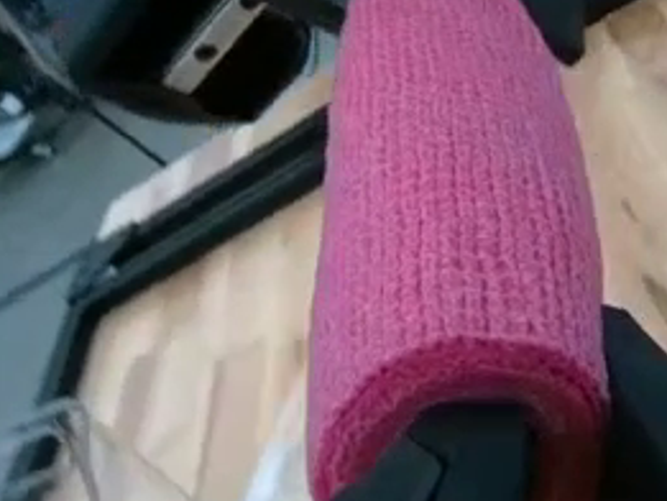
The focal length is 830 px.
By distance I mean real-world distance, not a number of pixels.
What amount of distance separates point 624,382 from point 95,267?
2.275ft

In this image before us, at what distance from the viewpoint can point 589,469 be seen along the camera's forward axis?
0.292ft

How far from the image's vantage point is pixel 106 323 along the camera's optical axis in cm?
70.1

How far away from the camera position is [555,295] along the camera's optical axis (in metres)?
0.098

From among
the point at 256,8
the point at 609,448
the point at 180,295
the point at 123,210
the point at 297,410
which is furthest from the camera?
the point at 123,210

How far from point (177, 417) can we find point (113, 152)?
3225mm

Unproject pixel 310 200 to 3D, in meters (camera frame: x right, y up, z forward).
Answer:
(-0.015, 0.037, 0.619)

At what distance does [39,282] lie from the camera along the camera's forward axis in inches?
125.40

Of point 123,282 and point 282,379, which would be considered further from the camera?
point 123,282

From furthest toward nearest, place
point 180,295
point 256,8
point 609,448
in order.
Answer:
point 180,295 → point 256,8 → point 609,448

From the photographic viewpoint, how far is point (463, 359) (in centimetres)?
9.2

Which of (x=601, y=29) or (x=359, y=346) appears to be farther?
(x=601, y=29)

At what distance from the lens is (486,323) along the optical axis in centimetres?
9.3

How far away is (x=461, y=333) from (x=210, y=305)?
0.531 m

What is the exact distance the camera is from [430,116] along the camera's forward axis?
0.130 metres

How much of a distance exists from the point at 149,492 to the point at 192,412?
0.100 m

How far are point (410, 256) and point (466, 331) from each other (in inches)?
0.67

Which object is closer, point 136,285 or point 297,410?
point 297,410

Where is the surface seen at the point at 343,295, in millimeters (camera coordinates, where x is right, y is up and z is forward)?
(2, -6, 110)

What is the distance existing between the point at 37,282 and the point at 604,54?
117.49 inches

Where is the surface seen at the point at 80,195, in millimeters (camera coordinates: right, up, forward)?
(-979, 223, 3503)

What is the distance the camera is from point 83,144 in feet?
12.908

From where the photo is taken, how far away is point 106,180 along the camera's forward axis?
3.435m
